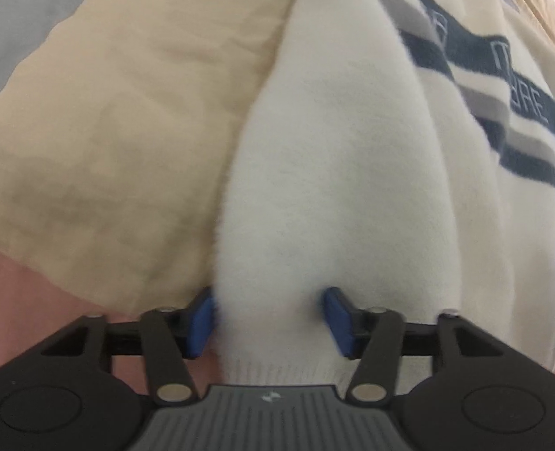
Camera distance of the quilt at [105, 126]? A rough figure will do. 156 mm
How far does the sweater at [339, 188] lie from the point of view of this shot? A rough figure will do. 145 mm
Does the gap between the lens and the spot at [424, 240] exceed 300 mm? nope
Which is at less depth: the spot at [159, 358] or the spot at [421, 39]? the spot at [159, 358]
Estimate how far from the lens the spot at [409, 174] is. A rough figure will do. 146 mm
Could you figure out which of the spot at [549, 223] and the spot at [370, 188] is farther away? the spot at [549, 223]
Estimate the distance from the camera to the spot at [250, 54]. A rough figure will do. 199 mm
